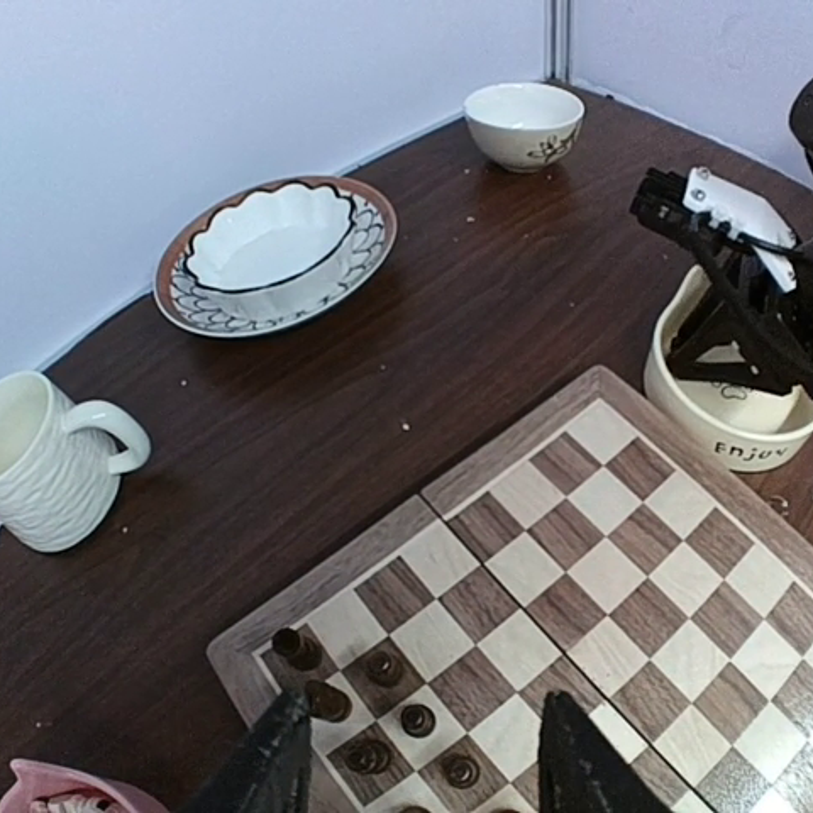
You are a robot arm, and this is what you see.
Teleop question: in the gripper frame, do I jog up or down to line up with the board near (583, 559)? Down
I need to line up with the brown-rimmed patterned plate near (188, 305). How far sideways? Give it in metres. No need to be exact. Left: 0.19 m
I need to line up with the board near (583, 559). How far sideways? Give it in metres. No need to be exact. Right: 0.08 m
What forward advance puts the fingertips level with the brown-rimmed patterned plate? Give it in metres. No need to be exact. Roughly 0.35 m
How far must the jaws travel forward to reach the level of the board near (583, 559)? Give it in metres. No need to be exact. Roughly 0.16 m
